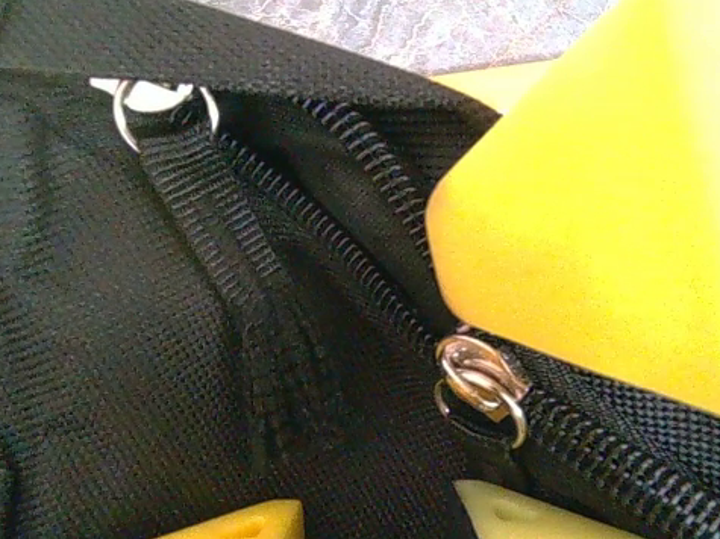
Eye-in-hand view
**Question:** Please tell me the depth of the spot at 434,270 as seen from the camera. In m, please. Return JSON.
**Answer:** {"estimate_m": 0.076}

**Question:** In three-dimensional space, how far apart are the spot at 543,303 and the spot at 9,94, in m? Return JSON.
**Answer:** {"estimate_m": 0.072}

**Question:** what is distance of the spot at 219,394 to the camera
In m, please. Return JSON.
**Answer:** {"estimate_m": 0.079}

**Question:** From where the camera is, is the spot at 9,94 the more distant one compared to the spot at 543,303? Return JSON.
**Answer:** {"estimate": true}

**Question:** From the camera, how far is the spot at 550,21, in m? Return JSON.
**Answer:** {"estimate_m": 0.293}

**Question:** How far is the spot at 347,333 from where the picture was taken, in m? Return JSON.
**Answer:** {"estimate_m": 0.084}

